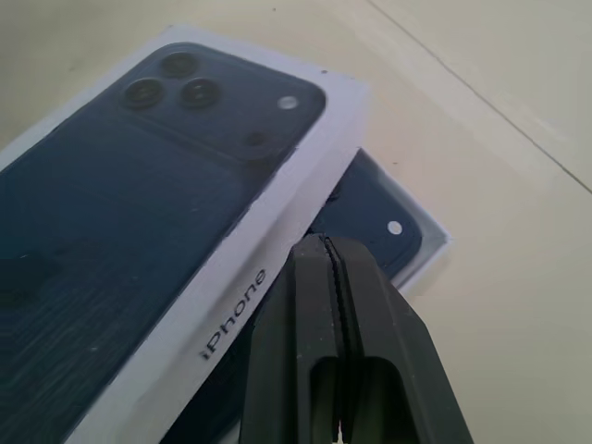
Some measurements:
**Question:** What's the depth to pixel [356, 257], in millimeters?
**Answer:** Approximately 78 millimeters.

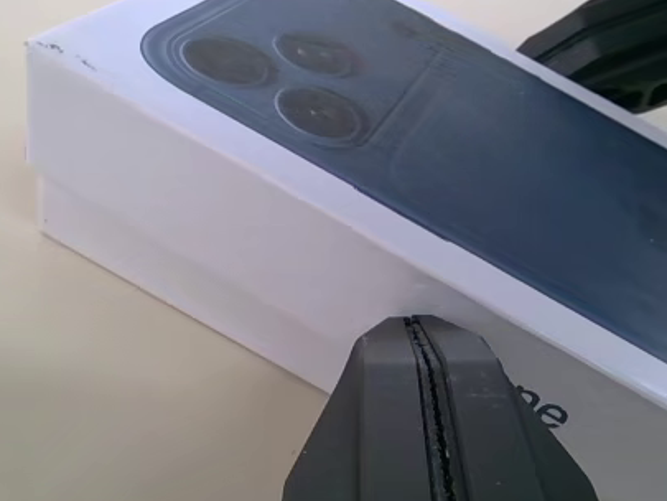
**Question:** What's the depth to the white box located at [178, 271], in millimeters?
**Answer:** Approximately 125 millimeters.

